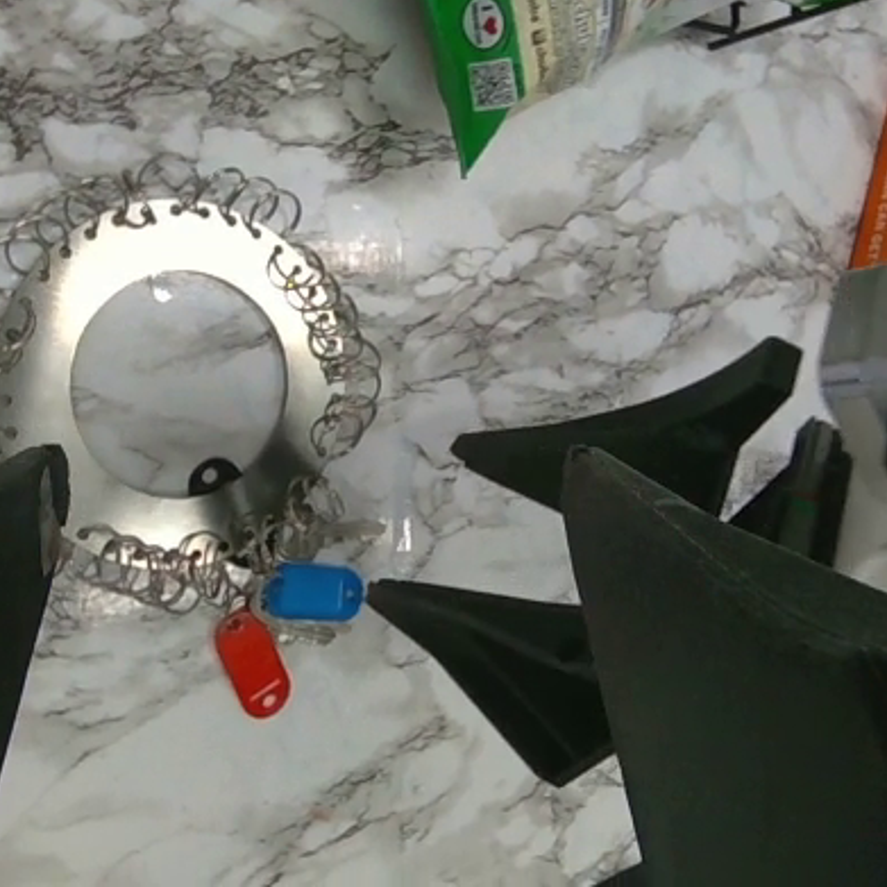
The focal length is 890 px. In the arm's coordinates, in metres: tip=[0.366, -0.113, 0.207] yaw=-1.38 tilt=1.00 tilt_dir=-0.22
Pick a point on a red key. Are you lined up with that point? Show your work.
Red key: pixel (248, 654)
Going straight down, the gripper lands at: (46, 409)
Error right in the picture ≈ 0.077 m
Error up in the picture ≈ -0.100 m
Picture right, in the arm's axes = (cos(yaw), sin(yaw)) = (cos(-1.38), sin(-1.38)) = (0.190, -0.982)
Picture up, in the arm's axes = (-sin(yaw), cos(yaw)) = (0.982, 0.190)
Move = error right × picture right + error up × picture up = 0.077 × (0.190, -0.982) + (-0.100) × (0.982, 0.190) = (-0.084, -0.095) m
Target = tip + move = (0.366, -0.113) + (-0.084, -0.095) = (0.282, -0.208) m
Distance to move = √((-0.084)² + (-0.095)²) = 0.127 m
Lined up (within 0.02 m)? 0.127 ≥ 0.02, so no
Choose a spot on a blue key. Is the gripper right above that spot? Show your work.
Blue key: pixel (305, 590)
Going straight down, the gripper lands at: (46, 409)
Error right in the picture ≈ 0.102 m
Error up in the picture ≈ -0.078 m
Picture right, in the arm's axes = (cos(yaw), sin(yaw)) = (cos(-1.38), sin(-1.38)) = (0.190, -0.982)
Picture up, in the arm's axes = (-sin(yaw), cos(yaw)) = (0.982, 0.190)
Move = error right × picture right + error up × picture up = 0.102 × (0.190, -0.982) + (-0.078) × (0.982, 0.190) = (-0.057, -0.115) m
Target = tip + move = (0.366, -0.113) + (-0.057, -0.115) = (0.309, -0.228) m
Distance to move = √((-0.057)² + (-0.115)²) = 0.128 m
Lined up (within 0.02 m)? 0.128 ≥ 0.02, so no
